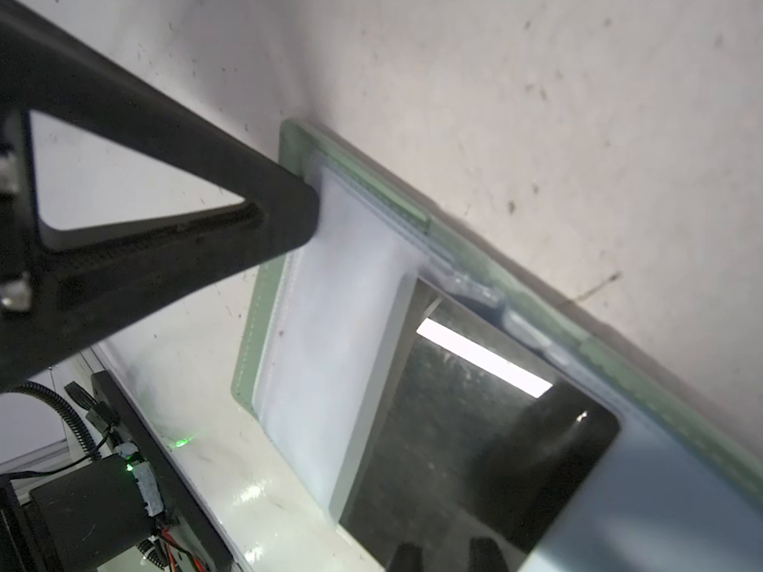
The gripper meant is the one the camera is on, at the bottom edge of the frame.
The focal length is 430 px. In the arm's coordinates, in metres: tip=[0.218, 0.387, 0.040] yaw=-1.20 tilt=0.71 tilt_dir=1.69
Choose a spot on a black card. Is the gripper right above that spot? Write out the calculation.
Black card: pixel (452, 449)
Where the gripper would land: (493, 513)
Offset right in the picture ≈ -0.013 m
Offset up in the picture ≈ 0.011 m
Picture right, in the arm's axes = (cos(yaw), sin(yaw)) = (cos(-1.20), sin(-1.20)) = (0.362, -0.932)
Picture up, in the arm's axes = (-sin(yaw), cos(yaw)) = (0.932, 0.362)
Move = offset right × picture right + offset up × picture up = -0.013 × (0.362, -0.932) + 0.011 × (0.932, 0.362) = (0.006, 0.016) m
Goal = tip + move = (0.218, 0.387) + (0.006, 0.016) = (0.224, 0.403) m
Length of the move = √(0.006² + 0.016²) = 0.017 m
Lined up (within 0.02 m)? 0.017 < 0.02, so yes
